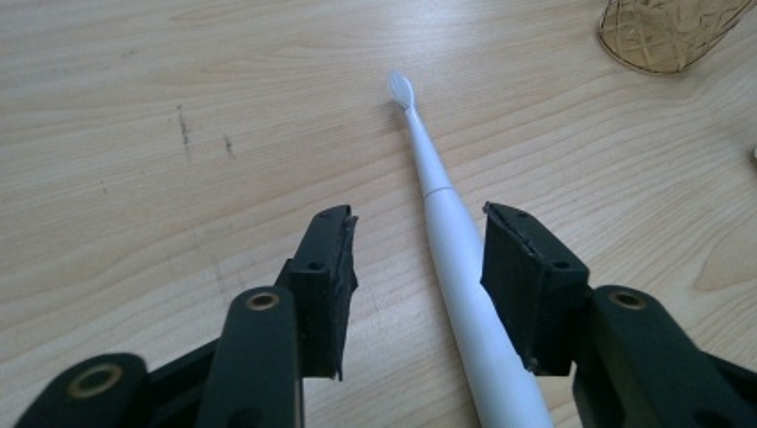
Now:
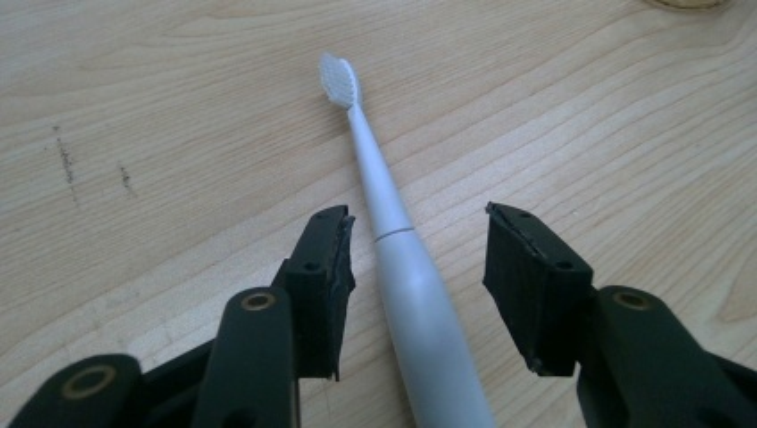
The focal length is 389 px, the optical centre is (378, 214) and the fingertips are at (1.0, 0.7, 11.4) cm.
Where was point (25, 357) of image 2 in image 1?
[138, 263]
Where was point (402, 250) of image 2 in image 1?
[447, 206]
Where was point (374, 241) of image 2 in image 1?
[423, 201]
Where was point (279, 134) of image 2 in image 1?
[348, 126]
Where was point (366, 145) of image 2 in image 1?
[421, 134]
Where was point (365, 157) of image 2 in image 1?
[419, 143]
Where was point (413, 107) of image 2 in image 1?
[451, 118]
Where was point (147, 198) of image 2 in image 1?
[243, 160]
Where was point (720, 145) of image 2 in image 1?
[688, 164]
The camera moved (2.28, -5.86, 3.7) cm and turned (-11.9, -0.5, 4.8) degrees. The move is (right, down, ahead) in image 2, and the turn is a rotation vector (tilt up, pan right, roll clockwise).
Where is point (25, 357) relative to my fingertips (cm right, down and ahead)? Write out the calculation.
Same point in image 1: (138, 263)
Lens distortion: small
Corrected for the turn = (138, 263) rotated by (11.9, 0.5, -4.8) degrees = (146, 201)
Parallax in y = 201 - 357 = -156 px
Pixels from centre = 201 - 214 = -13 px
Depth = (focal length · move down - pixels from centre · move ahead) / parallax = (389 · (-5.86) - (-13) · 3.7) / (-156) = (-2279.54 - (-48.1)) / (-156) = -2231.44 / (-156) = 14.3 cm
Right of the camera = (x - centre x) · depth / focal length = (25 - 378) · 14.3 / 389 = -13.0 cm
Down from the camera = (y - centre y) · depth / focal length = (357 - 214) · 14.3 / 389 = 5.3 cm
From the fingertips = (right, down, depth) - fingertips = (-13.0, 5.3, 14.3) - (1.0, 0.7, 11.4) = (-14.0, 4.6, 2.9) cm
Would closing now pinch that exact spot? no
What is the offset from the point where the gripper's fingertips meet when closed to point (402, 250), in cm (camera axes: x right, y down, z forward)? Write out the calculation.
Same point in image 1: (447, 206)
Lens distortion: small
Corrected for the turn = (447, 206) rotated by (11.9, 0.5, -4.8) degrees = (448, 117)
Parallax in y = 117 - 250 = -133 px
Pixels from centre = 117 - 214 = -97 px
Depth = (focal length · move down - pixels from centre · move ahead) / parallax = (389 · (-5.86) - (-97) · 3.7) / (-133) = (-2279.54 - (-358.9)) / (-133) = -1920.64 / (-133) = 14.4 cm
Right of the camera = (x - centre x) · depth / focal length = (402 - 378) · 14.4 / 389 = 0.9 cm
Down from the camera = (y - centre y) · depth / focal length = (250 - 214) · 14.4 / 389 = 1.3 cm
From the fingertips = (right, down, depth) - fingertips = (0.9, 1.3, 14.4) - (1.0, 0.7, 11.4) = (-0.1, 0.6, 3.0) cm
Would closing now pinch that exact spot? no
